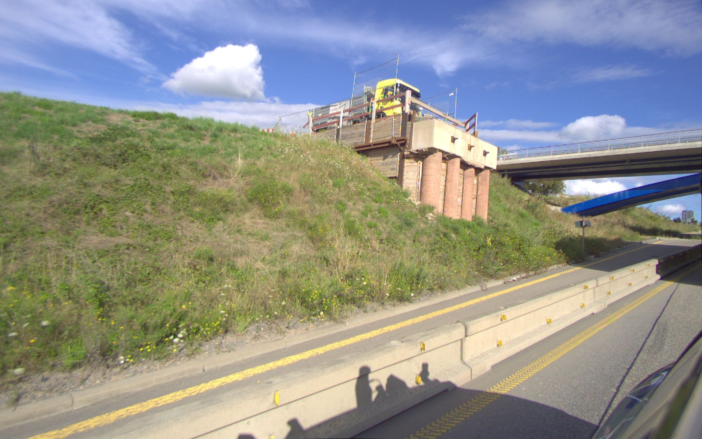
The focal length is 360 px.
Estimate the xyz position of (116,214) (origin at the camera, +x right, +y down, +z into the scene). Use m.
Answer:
(-5.15, -0.02, 8.14)

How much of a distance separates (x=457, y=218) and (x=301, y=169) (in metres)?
7.80

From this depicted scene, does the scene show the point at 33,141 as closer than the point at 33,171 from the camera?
No

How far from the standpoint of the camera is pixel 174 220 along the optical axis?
8721 millimetres

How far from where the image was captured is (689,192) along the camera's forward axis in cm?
3639

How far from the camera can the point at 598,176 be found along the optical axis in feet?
140

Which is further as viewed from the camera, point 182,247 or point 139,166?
point 139,166

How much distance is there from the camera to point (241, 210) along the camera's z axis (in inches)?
398

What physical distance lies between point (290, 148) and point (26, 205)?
966 centimetres

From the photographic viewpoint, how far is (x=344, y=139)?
18245mm

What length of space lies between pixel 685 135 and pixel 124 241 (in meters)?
41.7

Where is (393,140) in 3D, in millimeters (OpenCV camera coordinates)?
(2219, -3404, 17115)

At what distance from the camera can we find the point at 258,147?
46.7 feet

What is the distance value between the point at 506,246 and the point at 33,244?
10755 millimetres

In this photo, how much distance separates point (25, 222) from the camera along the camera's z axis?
264 inches

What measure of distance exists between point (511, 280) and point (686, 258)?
7.87 metres

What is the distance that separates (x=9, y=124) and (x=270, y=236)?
9063mm

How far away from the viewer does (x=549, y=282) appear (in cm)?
825

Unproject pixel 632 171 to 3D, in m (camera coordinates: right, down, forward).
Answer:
(30.89, -4.52, 39.22)

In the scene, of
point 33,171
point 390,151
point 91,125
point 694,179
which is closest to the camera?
point 33,171

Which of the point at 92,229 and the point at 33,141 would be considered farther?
the point at 33,141

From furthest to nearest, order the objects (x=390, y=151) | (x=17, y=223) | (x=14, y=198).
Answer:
(x=390, y=151)
(x=14, y=198)
(x=17, y=223)

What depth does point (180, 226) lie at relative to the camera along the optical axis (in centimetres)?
873
